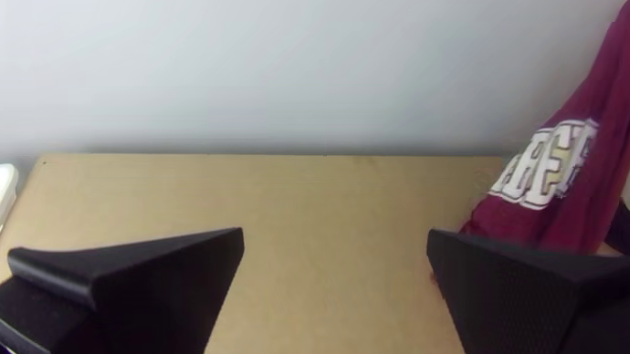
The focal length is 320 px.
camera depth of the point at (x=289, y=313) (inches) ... 12.5
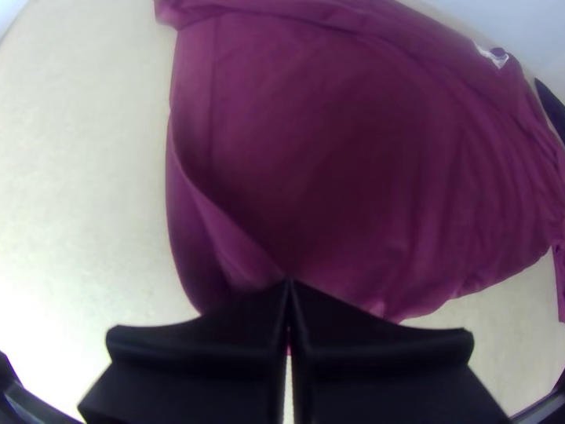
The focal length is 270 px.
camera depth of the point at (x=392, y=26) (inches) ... 7.7
